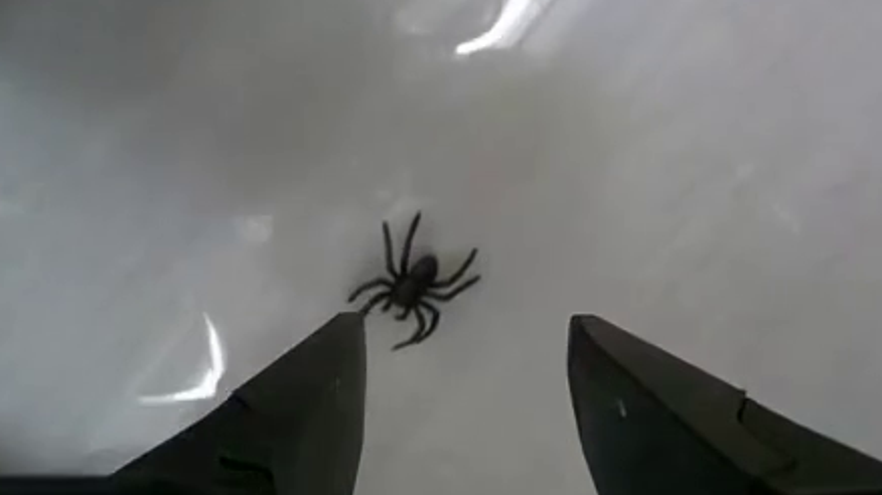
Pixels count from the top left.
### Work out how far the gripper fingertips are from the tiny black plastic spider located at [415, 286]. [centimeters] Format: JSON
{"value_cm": 5.5}

